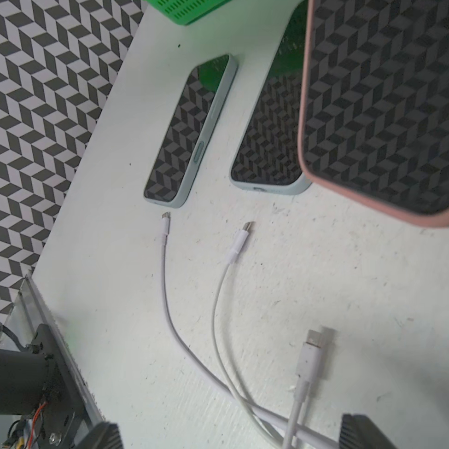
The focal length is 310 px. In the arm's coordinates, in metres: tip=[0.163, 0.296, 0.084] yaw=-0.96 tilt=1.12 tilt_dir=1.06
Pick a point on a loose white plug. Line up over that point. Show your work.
Loose white plug: pixel (164, 226)
Where the gripper would land: (319, 426)
Offset right in the image ≈ -0.122 m
Offset up in the image ≈ 0.156 m
Image right, in the arm's axes = (cos(yaw), sin(yaw)) = (cos(-0.96), sin(-0.96)) = (0.574, -0.819)
Image up, in the arm's axes = (-sin(yaw), cos(yaw)) = (0.819, 0.574)
Move = offset right · image right + offset up · image up = -0.122 · (0.574, -0.819) + 0.156 · (0.819, 0.574) = (0.058, 0.189) m
Target = tip + move = (0.163, 0.296) + (0.058, 0.189) = (0.221, 0.485) m
Length of the move = √(0.058² + 0.189²) = 0.198 m
Lined up before moving (within 0.02 m)? 0.198 ≥ 0.02, so no
